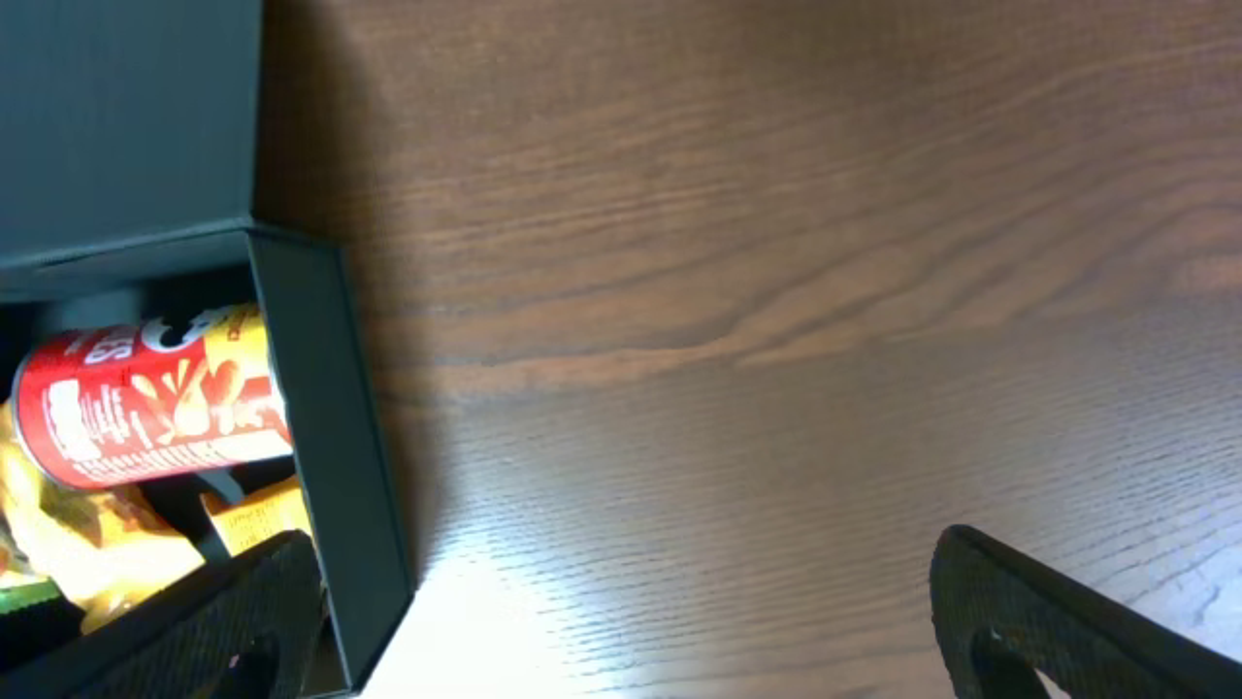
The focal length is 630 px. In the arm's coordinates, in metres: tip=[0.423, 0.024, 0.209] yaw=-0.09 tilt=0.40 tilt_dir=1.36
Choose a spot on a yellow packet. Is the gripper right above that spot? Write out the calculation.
Yellow packet: at (268, 513)
Where the gripper would land: (595, 403)
Offset right in the image: about -0.131 m
Offset up in the image: about -0.037 m
Image right, in the arm's axes = (cos(yaw), sin(yaw)) = (cos(-0.09), sin(-0.09)) = (0.996, -0.090)
Image up, in the arm's axes = (-sin(yaw), cos(yaw)) = (0.090, 0.996)
Move = offset right * image right + offset up * image up = -0.131 * (0.996, -0.090) + (-0.037) * (0.090, 0.996) = (-0.134, -0.025) m
New position = tip + move = (0.423, 0.024) + (-0.134, -0.025) = (0.289, -0.001) m
Distance to move = sqrt((-0.134)^2 + (-0.025)^2) = 0.136 m
Lined up (within 0.02 m)? 0.136 >= 0.02, so no
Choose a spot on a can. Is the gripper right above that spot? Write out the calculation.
Can: at (148, 400)
Where the gripper would land: (595, 403)
Offset right in the image: about -0.155 m
Offset up in the image: about 0.012 m
Image right, in the arm's axes = (cos(yaw), sin(yaw)) = (cos(-0.09), sin(-0.09)) = (0.996, -0.090)
Image up, in the arm's axes = (-sin(yaw), cos(yaw)) = (0.090, 0.996)
Move = offset right * image right + offset up * image up = -0.155 * (0.996, -0.090) + 0.012 * (0.090, 0.996) = (-0.153, 0.026) m
New position = tip + move = (0.423, 0.024) + (-0.153, 0.026) = (0.270, 0.050) m
Distance to move = sqrt((-0.153)^2 + 0.026^2) = 0.155 m
Lined up (within 0.02 m)? 0.155 >= 0.02, so no
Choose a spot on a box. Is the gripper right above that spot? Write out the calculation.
Box: at (136, 241)
Where the gripper would land: (595, 403)
Offset right in the image: about -0.155 m
Offset up in the image: about 0.066 m
Image right, in the arm's axes = (cos(yaw), sin(yaw)) = (cos(-0.09), sin(-0.09)) = (0.996, -0.090)
Image up, in the arm's axes = (-sin(yaw), cos(yaw)) = (0.090, 0.996)
Move = offset right * image right + offset up * image up = -0.155 * (0.996, -0.090) + 0.066 * (0.090, 0.996) = (-0.148, 0.080) m
New position = tip + move = (0.423, 0.024) + (-0.148, 0.080) = (0.275, 0.104) m
Distance to move = sqrt((-0.148)^2 + 0.080^2) = 0.168 m
Lined up (within 0.02 m)? 0.168 >= 0.02, so no
